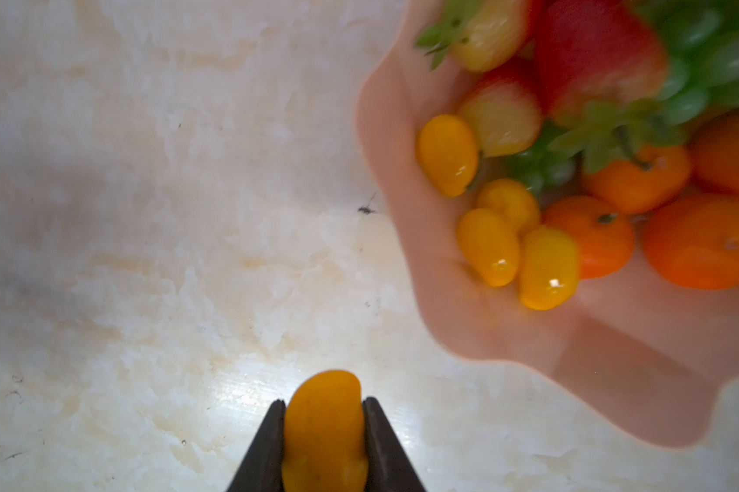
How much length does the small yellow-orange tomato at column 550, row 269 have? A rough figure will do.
My estimate is 4 cm.
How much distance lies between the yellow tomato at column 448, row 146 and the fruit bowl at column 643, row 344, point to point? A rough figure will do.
My estimate is 13 cm.
